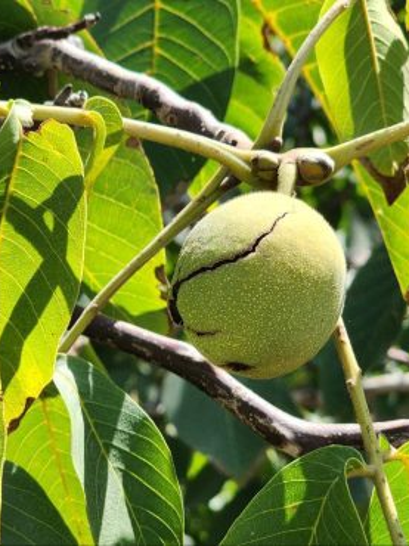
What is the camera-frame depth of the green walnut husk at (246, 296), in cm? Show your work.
Edges: (256, 191), (256, 378)
Real span parallel to the image plane ≈ 4.9 cm
Apparent span = 378 - 191 = 187 px
Focal length ≈ 1820 px
Depth = focal length · real span / apparent span = 1820 · 4.9 / 187 = 47.7 cm
